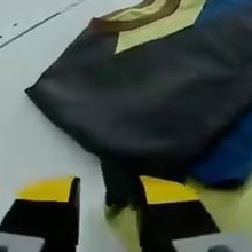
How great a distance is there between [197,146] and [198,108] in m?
0.03

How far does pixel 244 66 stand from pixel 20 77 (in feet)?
0.74

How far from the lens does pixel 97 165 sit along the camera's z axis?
163 mm

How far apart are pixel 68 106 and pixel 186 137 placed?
0.10 metres

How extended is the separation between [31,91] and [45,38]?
4.17 inches

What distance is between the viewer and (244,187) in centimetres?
13.2

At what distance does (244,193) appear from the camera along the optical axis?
13.0 centimetres

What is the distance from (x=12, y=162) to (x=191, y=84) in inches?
6.05

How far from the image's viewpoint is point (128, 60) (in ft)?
0.72

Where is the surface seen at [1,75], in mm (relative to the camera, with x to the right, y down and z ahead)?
(-145, -55, 252)

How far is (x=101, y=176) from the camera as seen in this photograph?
15.8 cm

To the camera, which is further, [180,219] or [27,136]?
[27,136]

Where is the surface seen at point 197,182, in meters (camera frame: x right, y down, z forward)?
(0.043, 0.036, 0.141)

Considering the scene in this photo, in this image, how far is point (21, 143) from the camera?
0.19 m

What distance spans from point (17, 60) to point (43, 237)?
24.9 cm

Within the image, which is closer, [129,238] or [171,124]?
[129,238]

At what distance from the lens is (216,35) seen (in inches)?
8.55

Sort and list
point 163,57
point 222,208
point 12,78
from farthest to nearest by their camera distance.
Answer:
point 12,78, point 163,57, point 222,208

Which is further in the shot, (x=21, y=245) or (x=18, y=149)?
(x=18, y=149)

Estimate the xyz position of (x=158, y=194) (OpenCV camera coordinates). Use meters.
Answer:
(0.015, 0.030, 0.104)

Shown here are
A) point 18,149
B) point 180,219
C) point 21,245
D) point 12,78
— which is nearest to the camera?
point 21,245

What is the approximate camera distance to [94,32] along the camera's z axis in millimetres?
264

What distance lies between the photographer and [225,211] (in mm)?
127
